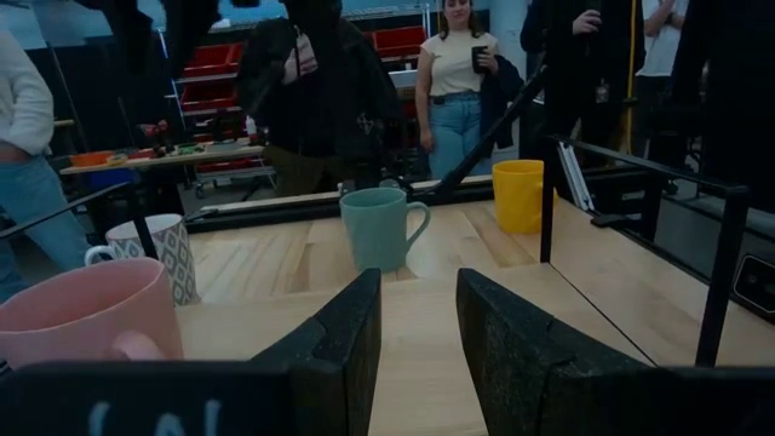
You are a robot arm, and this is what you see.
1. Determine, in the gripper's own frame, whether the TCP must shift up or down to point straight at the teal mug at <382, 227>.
Down
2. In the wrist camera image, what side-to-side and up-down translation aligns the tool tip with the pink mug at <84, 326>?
Left: 17.8 cm, down: 7.1 cm
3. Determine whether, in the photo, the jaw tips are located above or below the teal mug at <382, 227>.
Below
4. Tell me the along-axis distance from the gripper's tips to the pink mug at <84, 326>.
About 8.2 cm
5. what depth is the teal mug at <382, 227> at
About 51.3 cm
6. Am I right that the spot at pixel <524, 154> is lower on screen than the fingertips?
No
